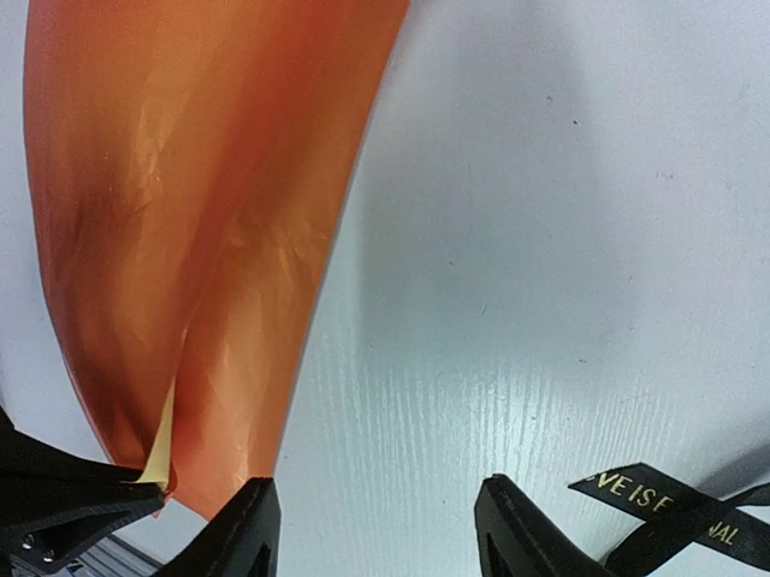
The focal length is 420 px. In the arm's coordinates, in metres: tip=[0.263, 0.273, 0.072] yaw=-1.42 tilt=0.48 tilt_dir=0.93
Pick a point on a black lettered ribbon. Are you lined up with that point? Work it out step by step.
Black lettered ribbon: at (682, 516)
Spot straight below the gripper: (446, 391)
Gap right in the picture: about 0.115 m
Gap up in the picture: about -0.055 m
Picture right, in the arm's axes = (cos(yaw), sin(yaw)) = (cos(-1.42), sin(-1.42)) = (0.150, -0.989)
Picture up, in the arm's axes = (-sin(yaw), cos(yaw)) = (0.989, 0.150)
Move = gap right * picture right + gap up * picture up = 0.115 * (0.150, -0.989) + (-0.055) * (0.989, 0.150) = (-0.037, -0.122) m
Goal = tip + move = (0.263, 0.273) + (-0.037, -0.122) = (0.226, 0.151) m
Length of the move = sqrt((-0.037)^2 + (-0.122)^2) = 0.127 m
Lined up (within 0.02 m)? 0.127 >= 0.02, so no
